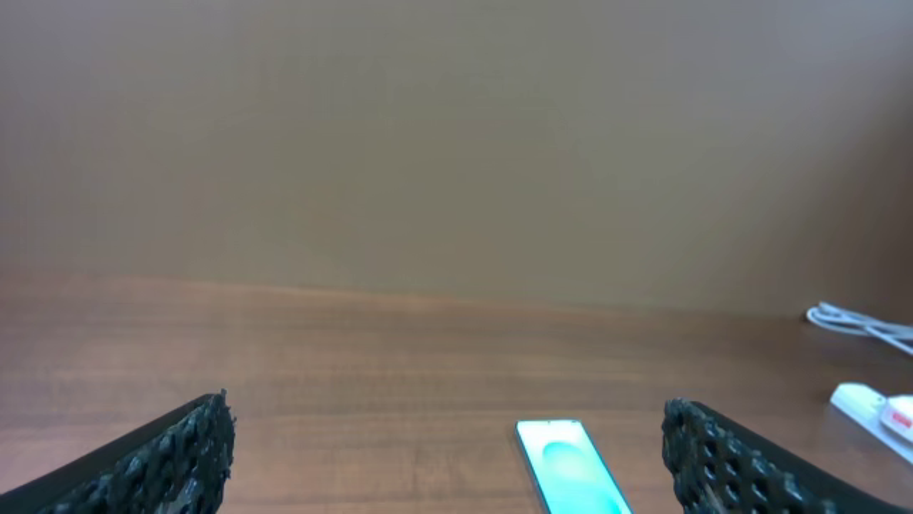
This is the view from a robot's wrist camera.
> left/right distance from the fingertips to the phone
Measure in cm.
right: 10.0 centimeters
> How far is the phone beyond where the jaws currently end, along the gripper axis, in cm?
18.7 centimeters
